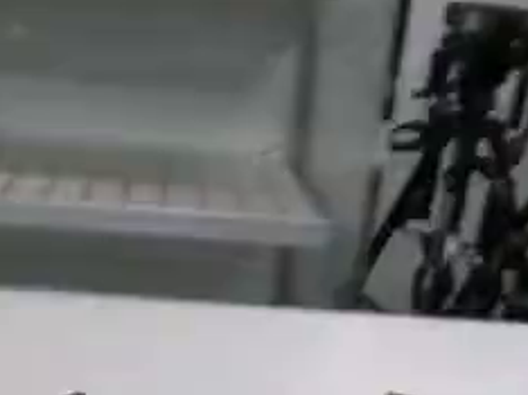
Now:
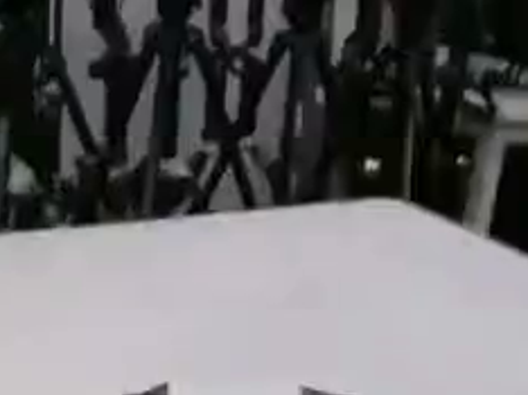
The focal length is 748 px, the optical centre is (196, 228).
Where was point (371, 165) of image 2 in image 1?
out of view
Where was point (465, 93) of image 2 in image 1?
out of view
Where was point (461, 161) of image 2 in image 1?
out of view
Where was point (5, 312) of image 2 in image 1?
out of view
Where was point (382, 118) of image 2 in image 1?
out of view
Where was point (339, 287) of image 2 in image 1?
out of view
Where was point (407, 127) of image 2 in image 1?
out of view
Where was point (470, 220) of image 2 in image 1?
out of view
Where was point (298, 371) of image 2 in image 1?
out of view
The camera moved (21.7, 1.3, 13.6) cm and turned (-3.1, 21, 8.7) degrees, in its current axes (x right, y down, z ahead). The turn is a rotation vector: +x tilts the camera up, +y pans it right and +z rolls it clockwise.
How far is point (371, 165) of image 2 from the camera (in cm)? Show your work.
Match in image 1: out of view, so can't triangulate
Depth by eye ≈ 133.4 cm
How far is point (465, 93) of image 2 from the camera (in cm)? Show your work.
Match in image 1: out of view, so can't triangulate
Depth by eye ≈ 140.2 cm
